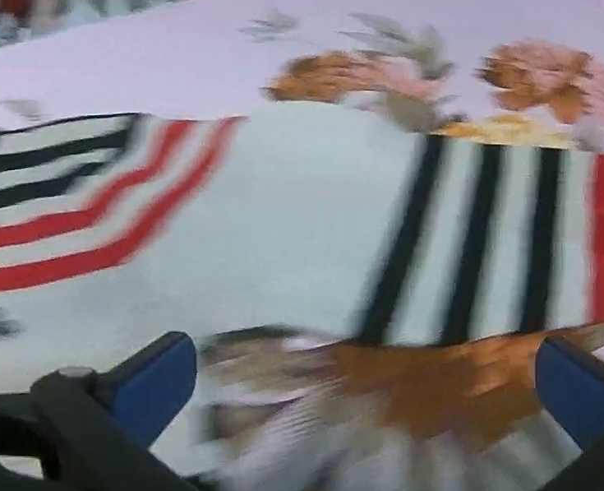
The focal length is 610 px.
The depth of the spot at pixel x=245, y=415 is 26.5 cm.
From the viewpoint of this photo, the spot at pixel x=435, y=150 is 38.1 cm away.
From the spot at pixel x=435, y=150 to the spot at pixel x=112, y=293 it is 21.5 cm.
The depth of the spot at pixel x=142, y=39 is 54.3 cm.
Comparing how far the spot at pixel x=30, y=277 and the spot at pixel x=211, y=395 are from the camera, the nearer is the spot at pixel x=211, y=395.
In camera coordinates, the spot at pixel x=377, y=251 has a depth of 33.1 cm.
